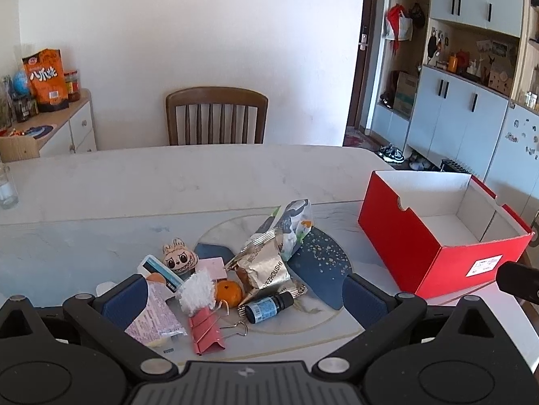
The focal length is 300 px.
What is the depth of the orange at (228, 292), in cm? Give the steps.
Physical size ≈ 3.7 cm
Edges: (216, 285), (241, 300)
Size in the image = √((241 - 216)² + (300 - 285)²) = 29 px
Distance from the camera = focal length × physical size / size in the image = 300 × 3.7 / 29 = 38.3 cm
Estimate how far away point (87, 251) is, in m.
0.441
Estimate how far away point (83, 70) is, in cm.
113.6
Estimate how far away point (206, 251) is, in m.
0.465
